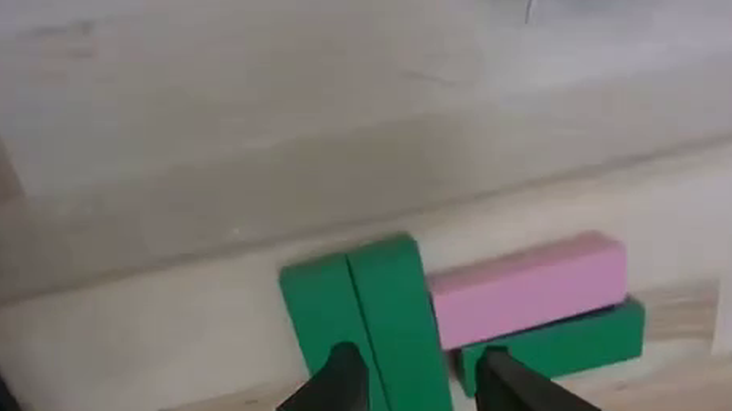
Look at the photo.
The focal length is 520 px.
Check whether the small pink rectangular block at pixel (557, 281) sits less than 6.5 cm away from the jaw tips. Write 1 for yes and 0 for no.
0

